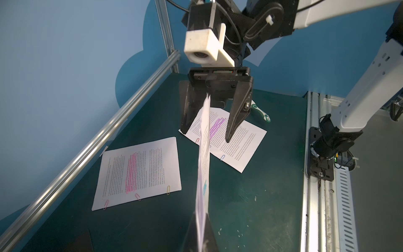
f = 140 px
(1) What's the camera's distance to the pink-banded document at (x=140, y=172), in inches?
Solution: roughly 20.0 inches
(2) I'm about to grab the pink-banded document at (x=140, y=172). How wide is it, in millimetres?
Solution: roughly 207 millimetres
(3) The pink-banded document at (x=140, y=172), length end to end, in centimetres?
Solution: roughly 29.1 centimetres
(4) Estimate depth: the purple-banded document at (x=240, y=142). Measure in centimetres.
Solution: roughly 55.0 centimetres
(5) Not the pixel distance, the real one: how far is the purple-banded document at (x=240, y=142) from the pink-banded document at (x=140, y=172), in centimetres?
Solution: roughly 38.8 centimetres
